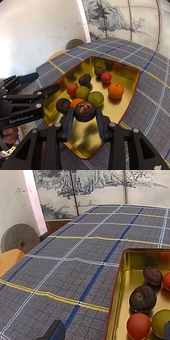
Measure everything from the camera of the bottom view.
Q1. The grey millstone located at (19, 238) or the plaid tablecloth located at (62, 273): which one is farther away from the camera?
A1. The grey millstone, by depth.

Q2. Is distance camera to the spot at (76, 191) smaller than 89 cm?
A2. nope

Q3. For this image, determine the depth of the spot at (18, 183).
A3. Approximately 150 cm.

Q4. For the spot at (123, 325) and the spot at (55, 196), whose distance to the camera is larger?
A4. The spot at (55, 196), I'd say.

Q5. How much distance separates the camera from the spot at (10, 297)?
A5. Depth: 29 cm.

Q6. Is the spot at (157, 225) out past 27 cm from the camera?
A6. yep

